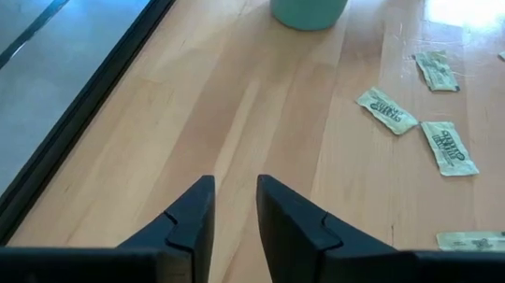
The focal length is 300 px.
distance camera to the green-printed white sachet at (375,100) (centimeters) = 33.7
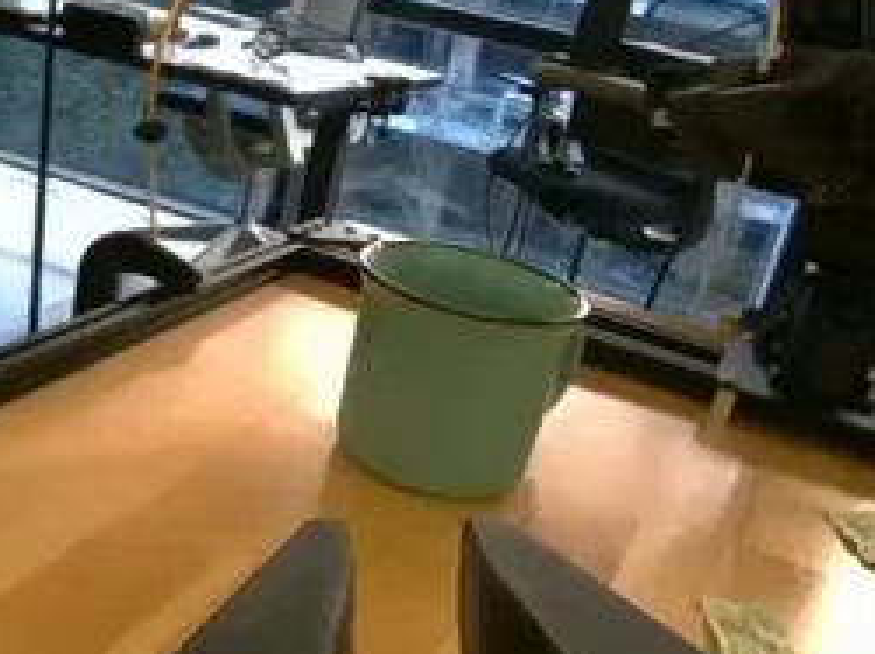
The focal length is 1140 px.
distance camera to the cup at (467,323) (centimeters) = 50.1
